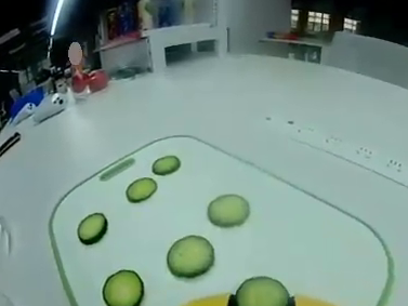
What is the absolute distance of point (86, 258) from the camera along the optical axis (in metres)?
0.152

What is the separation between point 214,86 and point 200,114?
171mm

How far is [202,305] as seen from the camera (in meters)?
0.090

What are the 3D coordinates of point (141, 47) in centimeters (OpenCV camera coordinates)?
(-26.6, -41.3, 80.8)

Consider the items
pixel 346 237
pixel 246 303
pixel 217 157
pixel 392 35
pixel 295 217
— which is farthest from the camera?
pixel 392 35

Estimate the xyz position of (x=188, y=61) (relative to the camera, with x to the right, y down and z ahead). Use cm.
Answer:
(-8.4, -40.0, 94.7)

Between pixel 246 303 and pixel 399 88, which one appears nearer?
pixel 246 303

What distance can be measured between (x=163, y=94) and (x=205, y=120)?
207mm

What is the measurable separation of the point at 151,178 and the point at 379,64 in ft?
2.771

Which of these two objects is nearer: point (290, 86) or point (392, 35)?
point (290, 86)

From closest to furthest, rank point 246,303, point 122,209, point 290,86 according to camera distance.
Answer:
1. point 246,303
2. point 122,209
3. point 290,86

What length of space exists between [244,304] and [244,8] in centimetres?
281.5

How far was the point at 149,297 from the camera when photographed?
12.0cm

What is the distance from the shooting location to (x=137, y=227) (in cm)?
17.3

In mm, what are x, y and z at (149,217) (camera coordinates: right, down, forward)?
(-48, 50, 181)

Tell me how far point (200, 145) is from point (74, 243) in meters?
0.173

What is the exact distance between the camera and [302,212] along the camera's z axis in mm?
159

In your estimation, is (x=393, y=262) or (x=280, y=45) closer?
(x=393, y=262)

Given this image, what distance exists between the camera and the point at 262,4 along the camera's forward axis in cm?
238.4

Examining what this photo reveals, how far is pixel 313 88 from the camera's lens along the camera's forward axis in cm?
45.4

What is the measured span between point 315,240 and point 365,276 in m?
0.044

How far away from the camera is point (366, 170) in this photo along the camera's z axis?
19.8 cm

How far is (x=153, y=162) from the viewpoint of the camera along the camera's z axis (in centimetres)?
25.2
